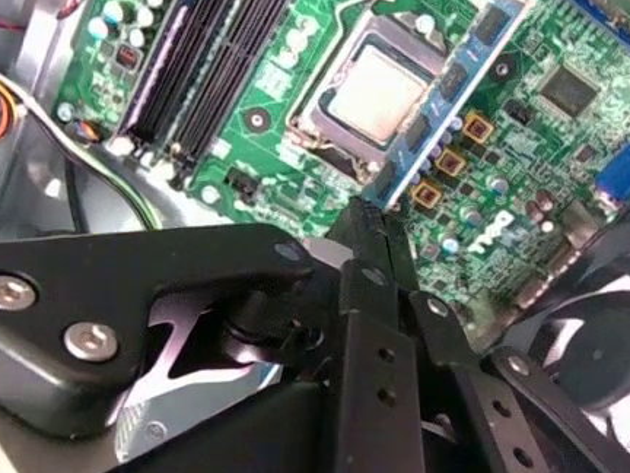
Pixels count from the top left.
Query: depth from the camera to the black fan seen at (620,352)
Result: 18.2 cm
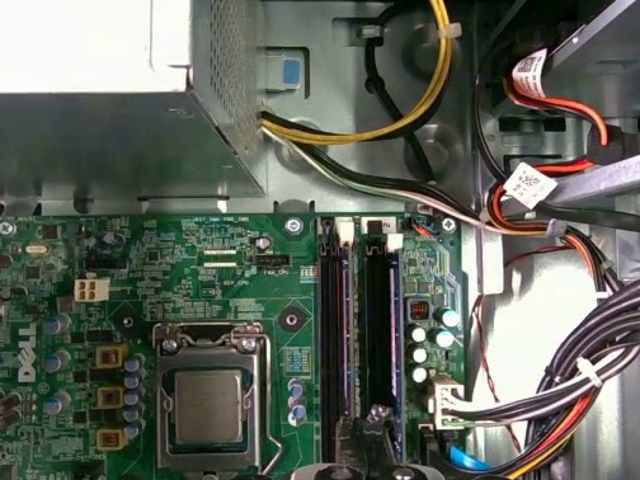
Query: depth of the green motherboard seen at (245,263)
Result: 23.5 cm
